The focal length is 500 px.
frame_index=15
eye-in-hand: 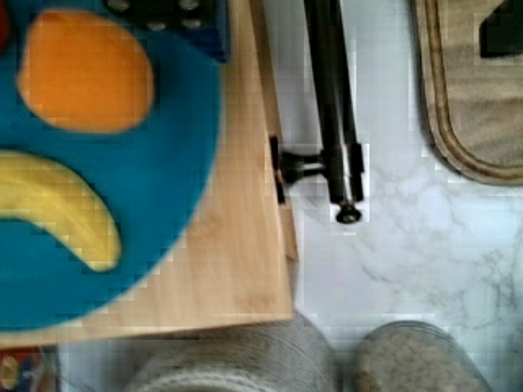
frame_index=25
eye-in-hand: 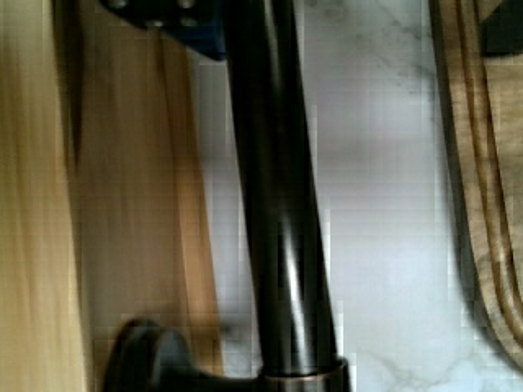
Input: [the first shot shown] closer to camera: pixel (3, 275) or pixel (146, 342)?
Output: Pixel (3, 275) is closer to the camera.
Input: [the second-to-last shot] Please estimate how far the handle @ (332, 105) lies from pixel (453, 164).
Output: It's about 11.9 cm.
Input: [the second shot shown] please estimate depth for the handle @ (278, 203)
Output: Depth: 13.8 cm.
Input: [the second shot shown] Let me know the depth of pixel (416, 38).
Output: About 22.2 cm from the camera.
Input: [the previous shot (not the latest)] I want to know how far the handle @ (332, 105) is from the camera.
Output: Roughly 30.1 cm from the viewpoint.
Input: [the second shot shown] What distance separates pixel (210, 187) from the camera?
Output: Roughly 22.7 cm from the viewpoint.
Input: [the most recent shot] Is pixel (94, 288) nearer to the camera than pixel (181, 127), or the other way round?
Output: Pretty sure it's pixel (94, 288).
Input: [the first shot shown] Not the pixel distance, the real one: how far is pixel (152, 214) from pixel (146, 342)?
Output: approx 20.6 cm
